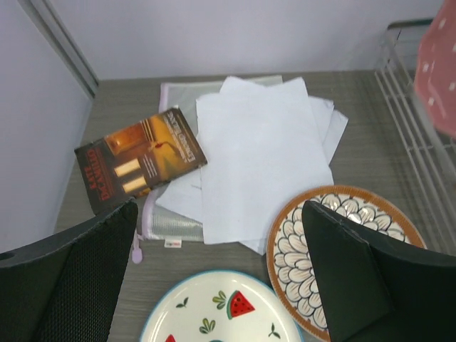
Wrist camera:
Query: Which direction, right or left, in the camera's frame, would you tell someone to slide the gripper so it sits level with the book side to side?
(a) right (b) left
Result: b
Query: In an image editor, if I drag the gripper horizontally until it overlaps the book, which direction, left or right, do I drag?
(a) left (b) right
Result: a
